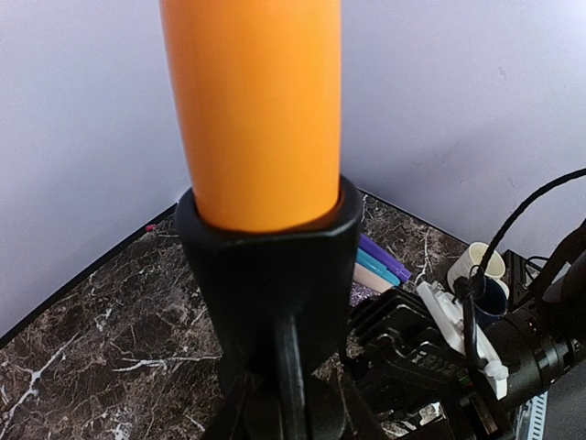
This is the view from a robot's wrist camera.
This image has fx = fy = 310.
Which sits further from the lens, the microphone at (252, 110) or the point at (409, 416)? point at (409, 416)
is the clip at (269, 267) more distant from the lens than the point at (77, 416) no
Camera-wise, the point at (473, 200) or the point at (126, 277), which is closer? point at (126, 277)
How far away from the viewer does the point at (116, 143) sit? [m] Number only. 0.46
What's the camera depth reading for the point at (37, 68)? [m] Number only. 0.28
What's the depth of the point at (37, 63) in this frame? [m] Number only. 0.27
